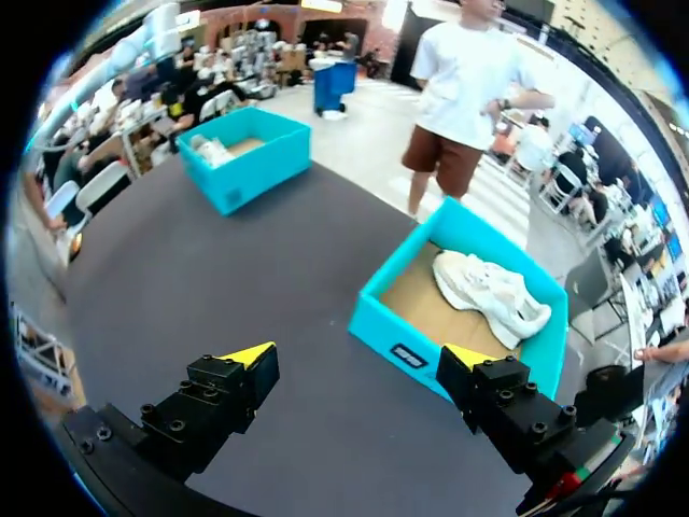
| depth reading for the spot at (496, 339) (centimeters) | 41.3 |
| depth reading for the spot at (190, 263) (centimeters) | 40.3 |
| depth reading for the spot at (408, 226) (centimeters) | 56.1 |
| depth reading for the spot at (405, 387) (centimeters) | 34.5 |
